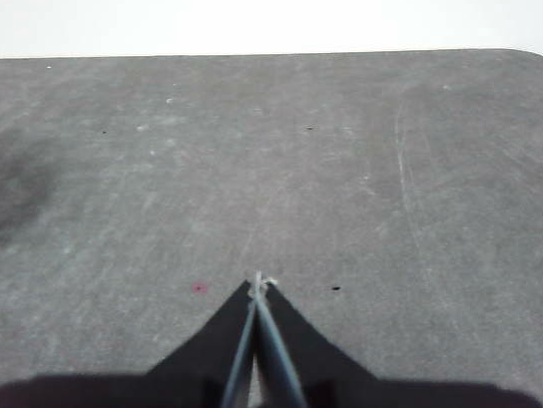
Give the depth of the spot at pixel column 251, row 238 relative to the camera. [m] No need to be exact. 0.33 m
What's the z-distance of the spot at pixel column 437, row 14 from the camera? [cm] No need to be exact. 69 cm
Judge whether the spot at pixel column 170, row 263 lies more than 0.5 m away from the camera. No
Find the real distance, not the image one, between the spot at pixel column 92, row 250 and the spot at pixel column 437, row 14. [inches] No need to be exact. 24 in
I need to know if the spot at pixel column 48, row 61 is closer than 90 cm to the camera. Yes
